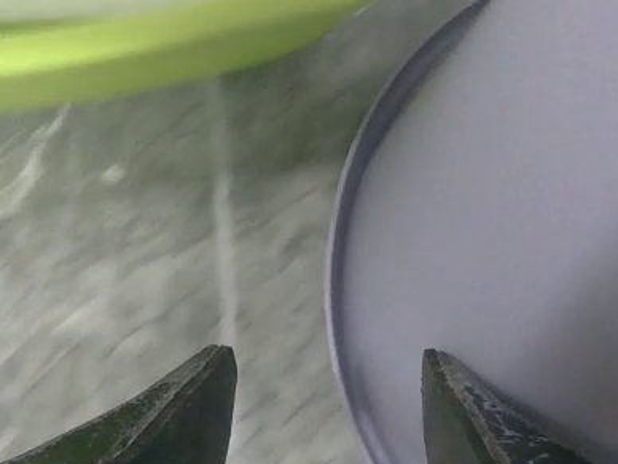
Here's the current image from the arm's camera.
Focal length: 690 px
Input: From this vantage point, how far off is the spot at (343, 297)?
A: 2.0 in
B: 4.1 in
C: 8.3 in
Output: C: 8.3 in
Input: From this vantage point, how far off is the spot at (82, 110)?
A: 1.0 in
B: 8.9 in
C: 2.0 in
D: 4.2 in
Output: B: 8.9 in
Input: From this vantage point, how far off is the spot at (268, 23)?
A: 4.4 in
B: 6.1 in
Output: B: 6.1 in
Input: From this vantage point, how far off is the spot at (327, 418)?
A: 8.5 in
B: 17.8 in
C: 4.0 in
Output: A: 8.5 in
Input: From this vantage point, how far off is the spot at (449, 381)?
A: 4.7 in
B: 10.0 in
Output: A: 4.7 in
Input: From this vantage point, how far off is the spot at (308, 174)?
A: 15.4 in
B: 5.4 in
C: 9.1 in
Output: C: 9.1 in
